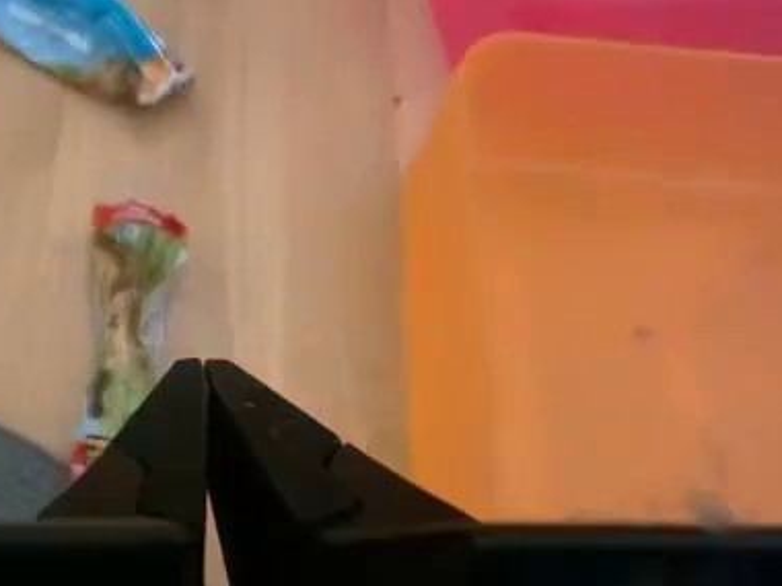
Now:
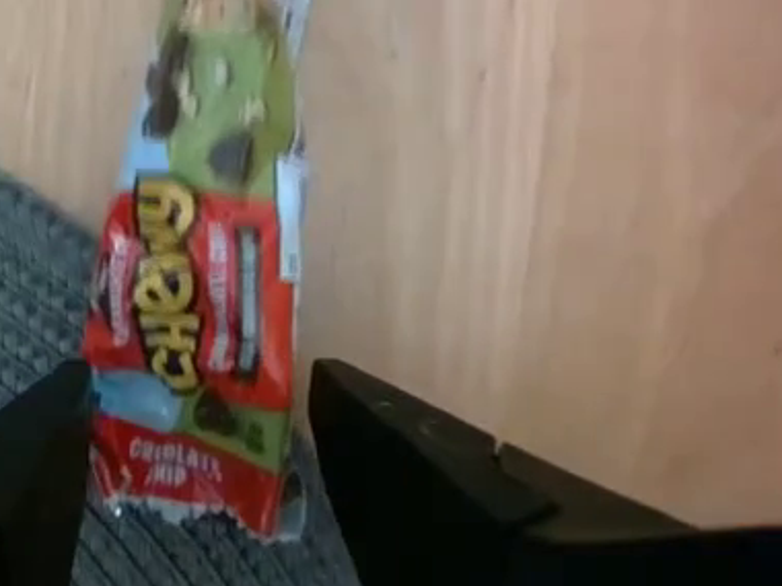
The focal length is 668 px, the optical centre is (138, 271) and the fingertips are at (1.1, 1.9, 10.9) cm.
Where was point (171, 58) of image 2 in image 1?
[99, 384]
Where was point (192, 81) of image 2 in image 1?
[113, 394]
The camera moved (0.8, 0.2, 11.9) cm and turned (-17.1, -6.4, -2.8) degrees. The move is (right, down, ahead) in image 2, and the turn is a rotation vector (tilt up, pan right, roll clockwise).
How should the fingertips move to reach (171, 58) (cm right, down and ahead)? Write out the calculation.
Same point in image 1: (99, 384)
Lens distortion: small
Corrected for the turn = (99, 384) rotated by (17.1, 6.4, 2.8) degrees = (174, 183)
Parallax in y = 183 - 58 = 125 px
Pixels from centre = 183 - 271 = -88 px
Depth = (focal length × move down - pixels from centre × move ahead) / parallax = (668 × 0.2 - (-88) × 11.9) / 125 = (133.6 - (-1047.2)) / 125 = 1180.8 / 125 = 9.4 cm
Right of the camera = (x - centre x) × depth / focal length = (171 - 138) × 9.4 / 668 = 0.5 cm
Down from the camera = (y - centre y) × depth / focal length = (58 - 271) × 9.4 / 668 = -3.0 cm
Offset = (right, down, depth) - fingertips = (0.5, -3.0, 9.4) - (1.1, 1.9, 10.9) = (-0.6, -4.9, -1.5) cm
Would the fingertips close on that exact spot? no
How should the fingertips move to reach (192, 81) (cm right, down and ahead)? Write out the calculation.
Same point in image 1: (113, 394)
Lens distortion: small
Corrected for the turn = (113, 394) rotated by (17.1, 6.4, 2.8) degrees = (187, 193)
Parallax in y = 193 - 81 = 112 px
Pixels from centre = 193 - 271 = -78 px
Depth = (focal length × move down - pixels from centre × move ahead) / parallax = (668 × 0.2 - (-78) × 11.9) / 112 = (133.6 - (-928.2)) / 112 = 1061.8 / 112 = 9.5 cm
Right of the camera = (x - centre x) × depth / focal length = (192 - 138) × 9.5 / 668 = 0.8 cm
Down from the camera = (y - centre y) × depth / focal length = (81 - 271) × 9.5 / 668 = -2.7 cm
Offset = (right, down, depth) - fingertips = (0.8, -2.7, 9.5) - (1.1, 1.9, 10.9) = (-0.3, -4.6, -1.4) cm
Would the fingertips close on that exact spot? no
